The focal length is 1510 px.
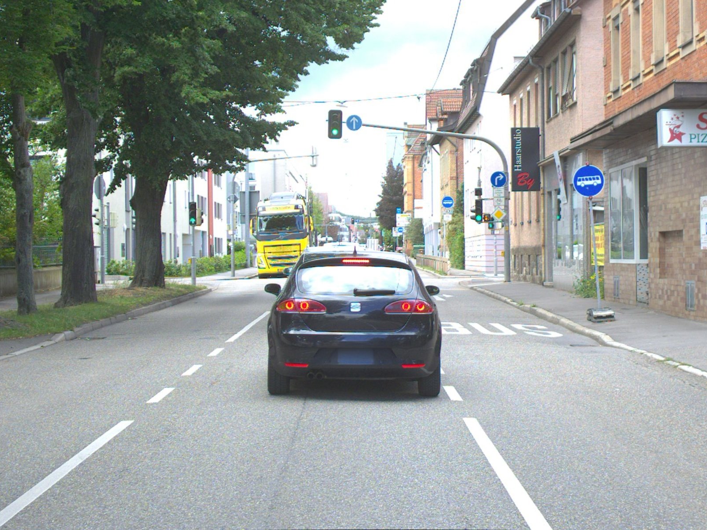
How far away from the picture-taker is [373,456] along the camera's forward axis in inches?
426

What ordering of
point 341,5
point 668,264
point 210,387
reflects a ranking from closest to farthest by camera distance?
point 210,387 → point 668,264 → point 341,5

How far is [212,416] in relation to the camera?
1337cm

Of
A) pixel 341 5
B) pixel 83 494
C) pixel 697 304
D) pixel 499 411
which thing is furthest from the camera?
pixel 341 5

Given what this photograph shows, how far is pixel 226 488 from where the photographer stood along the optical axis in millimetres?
9374

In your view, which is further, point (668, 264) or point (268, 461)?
point (668, 264)

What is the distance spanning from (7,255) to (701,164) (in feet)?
72.6

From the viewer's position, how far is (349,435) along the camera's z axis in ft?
38.9

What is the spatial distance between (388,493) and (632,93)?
25.9 meters

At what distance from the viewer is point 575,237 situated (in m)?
43.1

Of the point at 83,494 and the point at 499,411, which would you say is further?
the point at 499,411

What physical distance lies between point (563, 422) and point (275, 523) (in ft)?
18.5

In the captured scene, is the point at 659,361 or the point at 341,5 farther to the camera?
the point at 341,5

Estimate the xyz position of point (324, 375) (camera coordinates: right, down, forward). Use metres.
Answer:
(-0.27, 1.05, 14.55)

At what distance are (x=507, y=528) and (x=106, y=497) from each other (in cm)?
249

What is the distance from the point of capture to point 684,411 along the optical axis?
1432 centimetres

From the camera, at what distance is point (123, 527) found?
8116 millimetres

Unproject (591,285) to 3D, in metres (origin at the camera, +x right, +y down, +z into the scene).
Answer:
(6.10, 0.52, 38.71)

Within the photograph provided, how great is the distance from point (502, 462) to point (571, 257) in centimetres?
3485

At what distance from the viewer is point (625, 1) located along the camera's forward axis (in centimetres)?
3502

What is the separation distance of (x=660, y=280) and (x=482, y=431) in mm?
20362

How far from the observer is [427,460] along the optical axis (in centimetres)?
1064

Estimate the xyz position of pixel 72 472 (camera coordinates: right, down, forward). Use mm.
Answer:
(-1882, 1386, 10189)
